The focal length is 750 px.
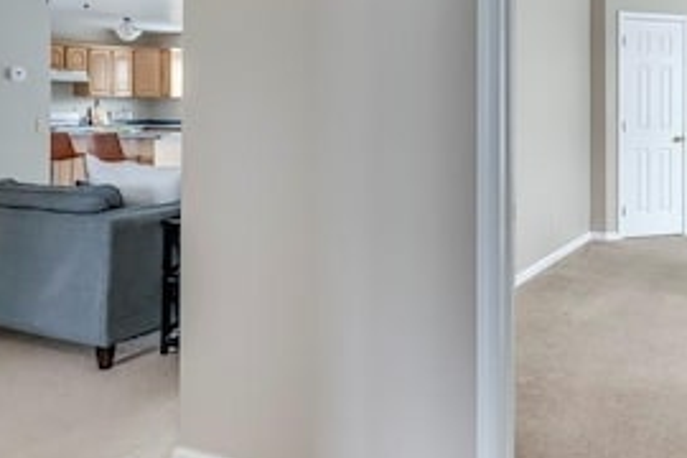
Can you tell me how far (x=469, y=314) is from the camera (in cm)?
209

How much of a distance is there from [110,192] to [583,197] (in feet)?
13.1

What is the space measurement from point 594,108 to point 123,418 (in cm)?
468

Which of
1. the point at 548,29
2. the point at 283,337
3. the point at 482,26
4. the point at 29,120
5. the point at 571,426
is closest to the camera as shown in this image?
the point at 482,26

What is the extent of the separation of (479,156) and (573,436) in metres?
1.37

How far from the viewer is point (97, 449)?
3.03 m

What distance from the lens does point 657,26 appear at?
6354 mm

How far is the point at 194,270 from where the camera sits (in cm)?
264

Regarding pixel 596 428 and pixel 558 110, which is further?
pixel 558 110

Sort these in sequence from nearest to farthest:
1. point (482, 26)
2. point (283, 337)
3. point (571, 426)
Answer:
point (482, 26)
point (283, 337)
point (571, 426)

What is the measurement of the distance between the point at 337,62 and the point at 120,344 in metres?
2.42

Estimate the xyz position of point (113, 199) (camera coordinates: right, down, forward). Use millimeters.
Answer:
(-1091, -168, 3933)

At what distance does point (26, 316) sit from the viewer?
4142mm

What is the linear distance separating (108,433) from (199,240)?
97 centimetres

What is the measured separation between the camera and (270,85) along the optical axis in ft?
7.75

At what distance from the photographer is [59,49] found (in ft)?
33.8

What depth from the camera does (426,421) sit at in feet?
7.25

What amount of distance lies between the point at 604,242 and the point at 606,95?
129 centimetres

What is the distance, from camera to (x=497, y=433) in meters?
2.08

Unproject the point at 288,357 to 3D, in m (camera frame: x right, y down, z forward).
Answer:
(-0.15, 0.38, 2.46)

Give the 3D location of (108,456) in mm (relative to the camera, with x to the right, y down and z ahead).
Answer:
(-786, 763, 2962)

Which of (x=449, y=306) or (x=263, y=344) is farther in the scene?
(x=263, y=344)
